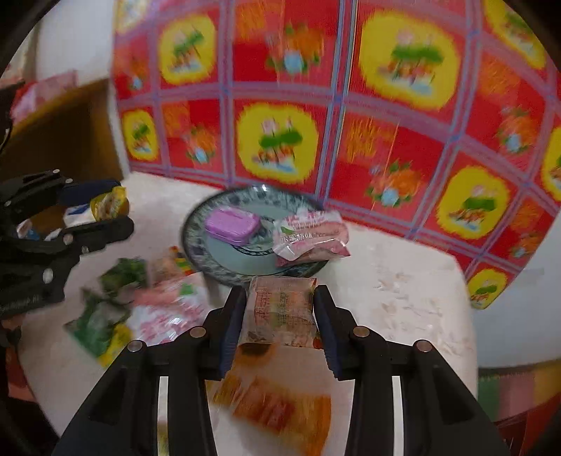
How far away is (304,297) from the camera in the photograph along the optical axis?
107mm

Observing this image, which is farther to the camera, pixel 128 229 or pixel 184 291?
pixel 184 291

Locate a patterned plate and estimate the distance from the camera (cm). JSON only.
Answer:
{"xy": [196, 246], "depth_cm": 21.9}

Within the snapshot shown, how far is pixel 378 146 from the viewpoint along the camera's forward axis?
221 mm

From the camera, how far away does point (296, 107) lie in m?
0.227

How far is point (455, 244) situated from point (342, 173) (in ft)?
0.700

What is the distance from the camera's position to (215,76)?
22.3 centimetres

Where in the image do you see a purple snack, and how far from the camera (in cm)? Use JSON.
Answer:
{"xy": [233, 225], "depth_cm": 23.2}

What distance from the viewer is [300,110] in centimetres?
22.7

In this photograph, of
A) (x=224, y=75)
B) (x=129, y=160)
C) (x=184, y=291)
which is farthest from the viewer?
(x=129, y=160)

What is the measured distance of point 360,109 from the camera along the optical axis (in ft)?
0.660

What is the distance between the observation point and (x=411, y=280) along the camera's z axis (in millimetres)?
208

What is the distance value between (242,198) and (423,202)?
249 mm

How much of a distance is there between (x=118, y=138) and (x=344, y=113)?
47.5 centimetres

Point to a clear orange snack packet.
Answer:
[281,309]

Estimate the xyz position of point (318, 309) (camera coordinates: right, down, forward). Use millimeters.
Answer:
(18, 36, 100)

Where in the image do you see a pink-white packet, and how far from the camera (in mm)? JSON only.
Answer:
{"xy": [312, 235], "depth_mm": 190}

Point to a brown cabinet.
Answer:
(63, 133)

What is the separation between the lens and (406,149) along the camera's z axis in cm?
20.8

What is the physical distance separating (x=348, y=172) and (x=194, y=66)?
26.5 centimetres

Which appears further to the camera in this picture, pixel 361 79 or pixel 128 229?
pixel 361 79

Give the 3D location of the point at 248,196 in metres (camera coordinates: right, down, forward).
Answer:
(-0.045, -0.054, 0.297)
